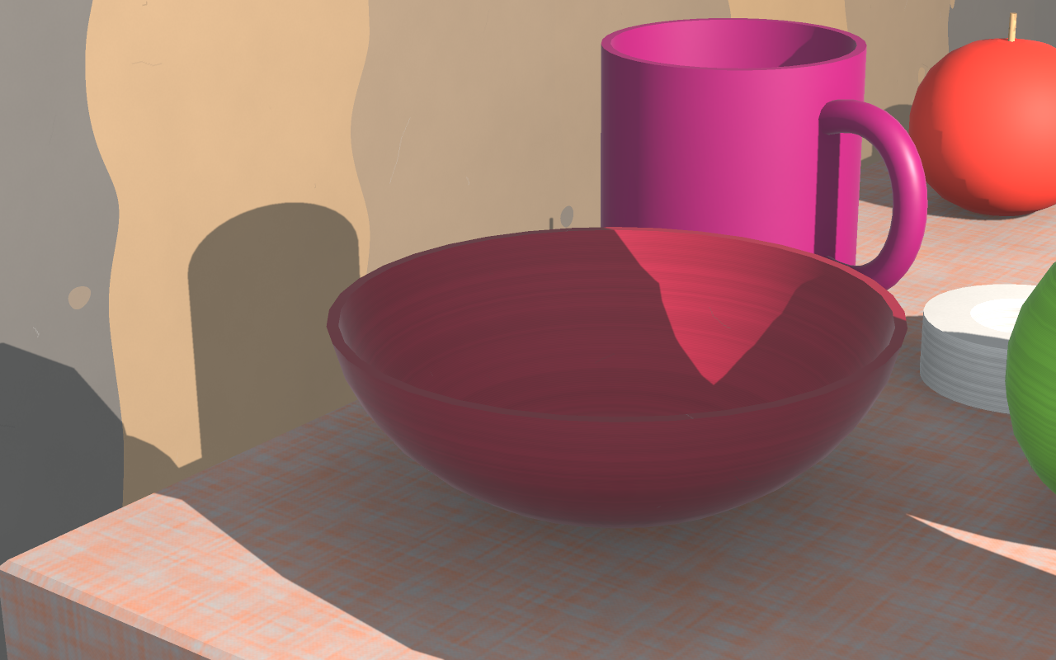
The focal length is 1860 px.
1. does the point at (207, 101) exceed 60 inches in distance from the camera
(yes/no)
no
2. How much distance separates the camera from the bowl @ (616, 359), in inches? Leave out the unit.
20.9
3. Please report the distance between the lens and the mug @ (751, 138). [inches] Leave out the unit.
21.7
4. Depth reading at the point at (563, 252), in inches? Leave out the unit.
21.1
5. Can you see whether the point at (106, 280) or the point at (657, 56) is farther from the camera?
point at (106, 280)
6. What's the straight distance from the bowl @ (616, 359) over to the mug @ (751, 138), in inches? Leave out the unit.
3.1
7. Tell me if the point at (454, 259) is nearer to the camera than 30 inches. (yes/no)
yes
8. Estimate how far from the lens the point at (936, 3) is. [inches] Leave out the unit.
52.7
